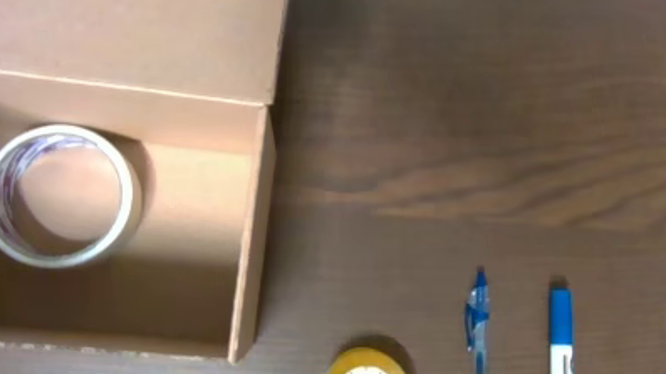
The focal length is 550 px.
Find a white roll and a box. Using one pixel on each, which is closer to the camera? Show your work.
White roll: at (54, 138), depth ~ 34.7 cm
Box: at (99, 25), depth ~ 28.8 cm
Comparison: 28.8 < 34.7
Closer to the camera: box
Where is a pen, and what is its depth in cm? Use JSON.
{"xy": [475, 316], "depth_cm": 37.9}
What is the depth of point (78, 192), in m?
0.360
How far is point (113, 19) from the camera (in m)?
0.291
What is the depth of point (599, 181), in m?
0.409
